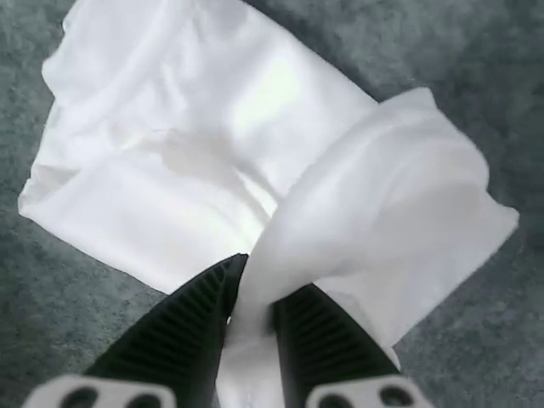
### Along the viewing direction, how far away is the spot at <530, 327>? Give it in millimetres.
209 mm.

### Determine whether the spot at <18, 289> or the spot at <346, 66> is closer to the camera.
The spot at <346, 66>.

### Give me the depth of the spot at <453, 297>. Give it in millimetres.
202 mm.

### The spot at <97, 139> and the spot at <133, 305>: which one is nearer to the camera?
The spot at <97, 139>.

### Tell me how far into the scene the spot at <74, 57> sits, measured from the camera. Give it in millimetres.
156 mm.

